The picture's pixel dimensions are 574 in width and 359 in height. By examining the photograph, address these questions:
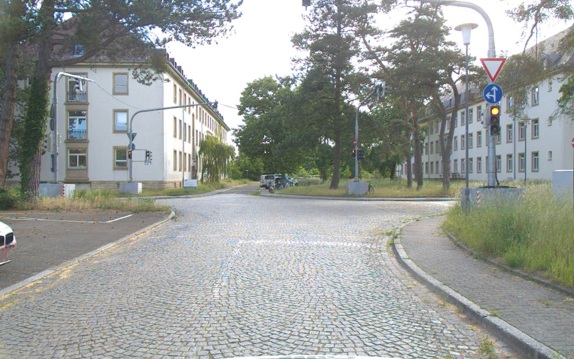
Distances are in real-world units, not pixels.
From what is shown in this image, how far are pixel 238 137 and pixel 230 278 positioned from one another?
169 ft

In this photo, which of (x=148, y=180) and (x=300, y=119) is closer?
(x=300, y=119)

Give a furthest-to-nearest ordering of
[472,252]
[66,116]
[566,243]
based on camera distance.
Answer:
[66,116]
[472,252]
[566,243]

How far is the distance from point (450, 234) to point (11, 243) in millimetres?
9476

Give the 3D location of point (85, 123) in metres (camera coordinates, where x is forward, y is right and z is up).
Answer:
(52.16, -22.31, 5.46)

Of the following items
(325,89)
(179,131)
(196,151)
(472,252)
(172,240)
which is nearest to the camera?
(472,252)

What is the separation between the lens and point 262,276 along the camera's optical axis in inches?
293

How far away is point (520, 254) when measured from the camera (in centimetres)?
756

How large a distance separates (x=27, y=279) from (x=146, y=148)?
4108cm

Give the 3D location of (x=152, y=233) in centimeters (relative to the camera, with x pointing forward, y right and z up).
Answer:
(1400, -402, -157)

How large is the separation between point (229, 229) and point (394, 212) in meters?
9.94

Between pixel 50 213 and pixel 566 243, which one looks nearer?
pixel 566 243

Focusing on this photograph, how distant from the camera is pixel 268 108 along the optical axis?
2178 inches

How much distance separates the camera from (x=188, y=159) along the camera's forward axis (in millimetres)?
60547

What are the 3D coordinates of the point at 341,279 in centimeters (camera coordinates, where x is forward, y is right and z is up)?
(745, 76, -151)

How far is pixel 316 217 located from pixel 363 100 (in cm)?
2033

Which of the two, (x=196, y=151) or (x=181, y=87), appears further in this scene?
(x=196, y=151)

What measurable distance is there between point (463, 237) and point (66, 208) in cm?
1569

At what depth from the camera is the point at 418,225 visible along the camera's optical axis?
15.3 meters

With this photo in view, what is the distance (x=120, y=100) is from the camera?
47.2 meters

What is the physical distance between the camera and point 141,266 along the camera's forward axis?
8.45 meters

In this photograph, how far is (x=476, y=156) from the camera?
228ft

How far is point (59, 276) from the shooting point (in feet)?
26.7
